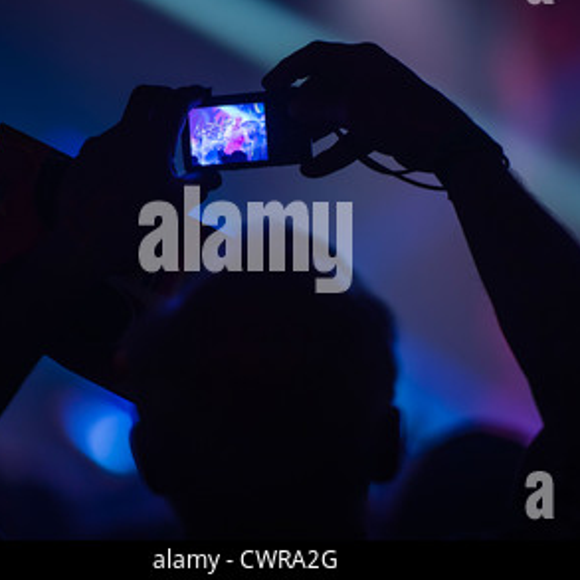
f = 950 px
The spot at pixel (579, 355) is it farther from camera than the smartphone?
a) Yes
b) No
b
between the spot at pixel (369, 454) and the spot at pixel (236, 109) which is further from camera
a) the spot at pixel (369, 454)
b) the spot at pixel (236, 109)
b
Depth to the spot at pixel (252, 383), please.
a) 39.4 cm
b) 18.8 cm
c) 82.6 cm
a
